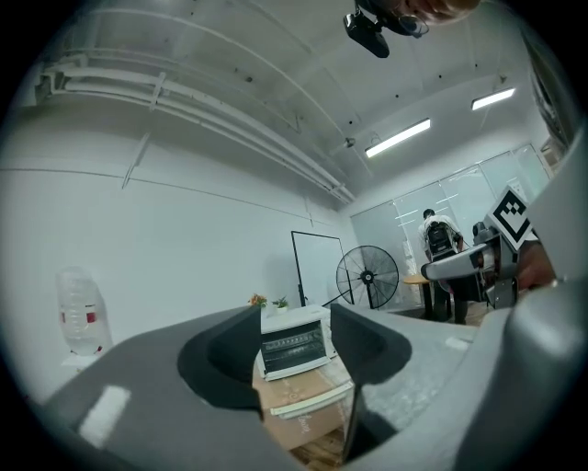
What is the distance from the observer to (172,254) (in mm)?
798

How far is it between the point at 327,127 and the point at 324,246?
6.628 ft

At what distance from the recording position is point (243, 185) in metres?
1.44

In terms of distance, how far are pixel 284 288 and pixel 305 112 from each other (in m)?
2.49

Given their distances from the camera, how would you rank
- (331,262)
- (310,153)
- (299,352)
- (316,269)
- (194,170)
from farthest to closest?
(310,153) → (331,262) → (316,269) → (194,170) → (299,352)

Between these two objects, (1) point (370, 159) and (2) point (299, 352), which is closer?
(2) point (299, 352)

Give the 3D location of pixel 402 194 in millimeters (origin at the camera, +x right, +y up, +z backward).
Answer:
(2031, 790, -2170)

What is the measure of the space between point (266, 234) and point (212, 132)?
142.7cm

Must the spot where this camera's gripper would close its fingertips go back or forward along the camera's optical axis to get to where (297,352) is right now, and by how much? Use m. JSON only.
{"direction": "forward", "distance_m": 0.472}

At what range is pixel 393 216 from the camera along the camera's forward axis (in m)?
2.30

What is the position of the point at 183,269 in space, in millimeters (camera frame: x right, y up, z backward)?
(-809, -243, -831)

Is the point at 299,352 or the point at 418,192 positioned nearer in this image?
the point at 299,352

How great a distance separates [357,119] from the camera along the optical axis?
5.844 ft

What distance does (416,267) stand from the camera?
199.1cm

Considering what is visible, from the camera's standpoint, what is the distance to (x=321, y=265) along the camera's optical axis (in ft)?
5.16

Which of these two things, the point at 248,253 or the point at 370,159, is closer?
the point at 248,253

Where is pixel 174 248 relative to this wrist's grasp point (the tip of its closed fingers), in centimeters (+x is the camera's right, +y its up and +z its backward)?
(-88.3, -3.7, -70.5)

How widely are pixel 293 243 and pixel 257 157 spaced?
1.33 metres

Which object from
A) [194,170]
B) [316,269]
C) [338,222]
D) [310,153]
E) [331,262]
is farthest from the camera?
[338,222]

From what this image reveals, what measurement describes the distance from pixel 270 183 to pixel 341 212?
1.86m

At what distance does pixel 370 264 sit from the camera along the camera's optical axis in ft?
4.78

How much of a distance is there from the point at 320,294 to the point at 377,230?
6.250ft

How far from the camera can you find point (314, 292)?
4.416 ft

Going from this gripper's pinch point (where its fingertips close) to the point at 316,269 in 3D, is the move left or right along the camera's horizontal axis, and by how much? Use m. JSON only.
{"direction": "right", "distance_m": 0.228}

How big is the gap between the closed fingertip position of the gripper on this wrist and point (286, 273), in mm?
1463

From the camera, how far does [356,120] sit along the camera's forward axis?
70.74 inches

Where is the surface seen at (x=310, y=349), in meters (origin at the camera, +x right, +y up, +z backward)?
(0.076, -0.574, -0.590)
